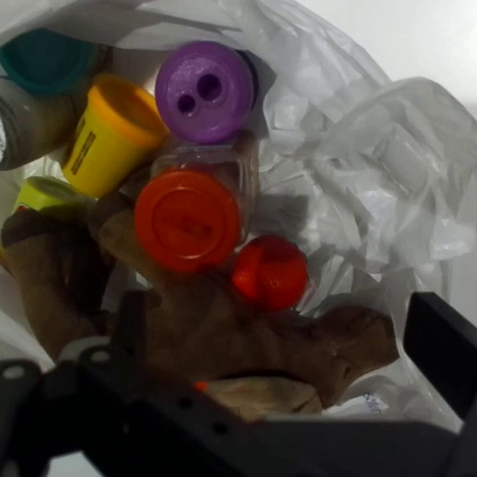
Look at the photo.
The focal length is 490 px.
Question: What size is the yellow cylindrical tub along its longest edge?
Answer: roughly 2.6 inches

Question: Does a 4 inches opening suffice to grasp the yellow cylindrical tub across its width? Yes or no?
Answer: yes

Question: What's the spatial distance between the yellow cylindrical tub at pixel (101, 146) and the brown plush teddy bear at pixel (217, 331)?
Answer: roughly 4.5 inches

